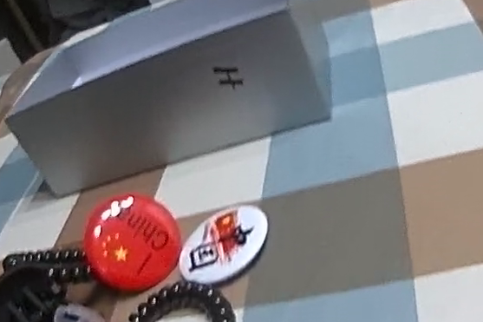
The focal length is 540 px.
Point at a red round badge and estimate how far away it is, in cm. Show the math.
Location: (130, 232)
Endpoints: (89, 263), (174, 221)
Size in pixels = √((174 - 89)² + (263 - 221)²) = 95 px
Real size ≈ 4.2 cm
Distance from the camera = focal length × real size / size in pixels = 540 × 4.2 / 95 = 23.9 cm
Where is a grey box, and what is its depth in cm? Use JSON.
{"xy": [226, 63], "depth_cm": 25.5}
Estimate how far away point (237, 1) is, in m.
0.326
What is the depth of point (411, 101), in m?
0.259
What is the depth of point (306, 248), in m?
0.209
